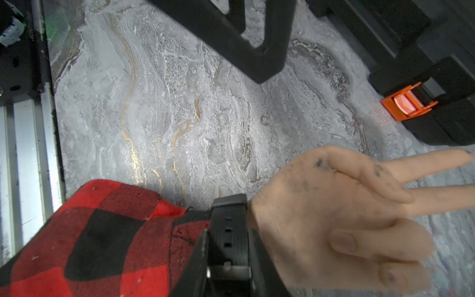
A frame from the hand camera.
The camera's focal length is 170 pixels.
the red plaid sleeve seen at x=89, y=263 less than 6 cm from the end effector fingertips No.
